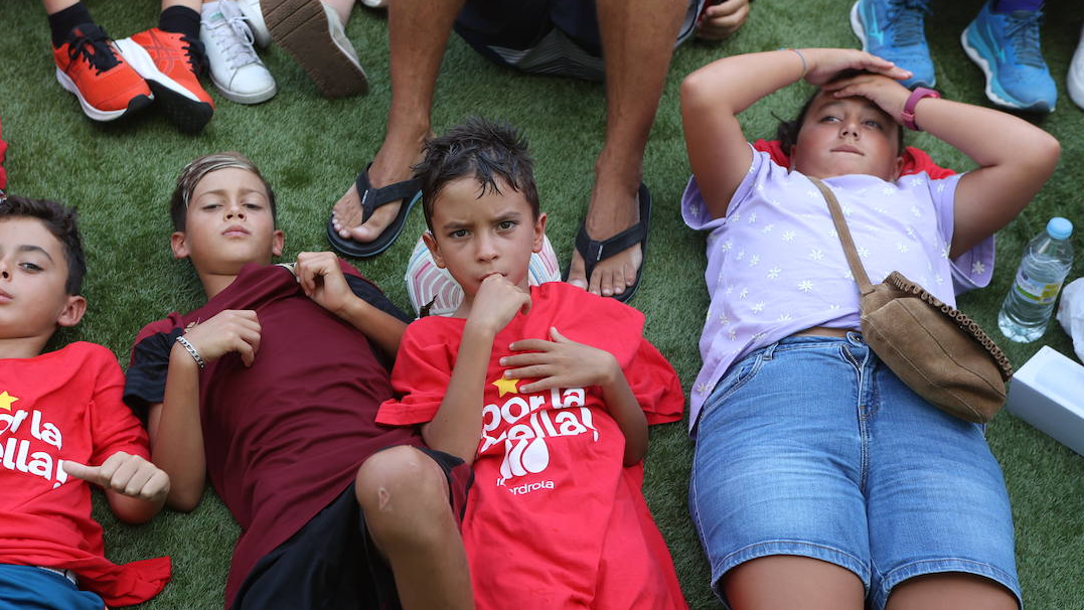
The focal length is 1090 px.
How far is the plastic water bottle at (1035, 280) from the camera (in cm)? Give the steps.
Edges: (1066, 218), (1014, 342)
Actual span ≈ 30.9 cm
Span in the image = √((1066 - 1014)² + (342 - 218)²) = 134 px
Depth = focal length · actual span / span in the image = 1090 · 30.9 / 134 = 251.4 cm
